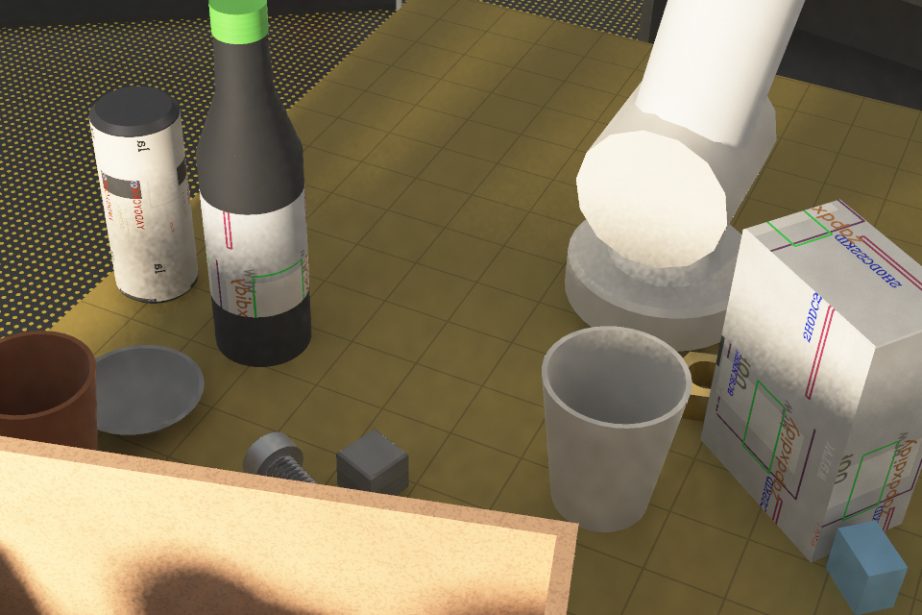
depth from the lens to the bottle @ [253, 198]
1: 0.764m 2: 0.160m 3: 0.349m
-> 1
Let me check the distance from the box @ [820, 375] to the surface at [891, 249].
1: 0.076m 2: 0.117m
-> 1
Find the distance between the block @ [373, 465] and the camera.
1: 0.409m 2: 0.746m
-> 2
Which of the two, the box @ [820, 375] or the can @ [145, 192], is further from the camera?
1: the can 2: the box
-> 1
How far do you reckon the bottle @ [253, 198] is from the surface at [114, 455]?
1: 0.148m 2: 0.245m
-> 2
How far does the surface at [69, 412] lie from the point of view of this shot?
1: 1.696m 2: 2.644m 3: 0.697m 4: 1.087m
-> 3
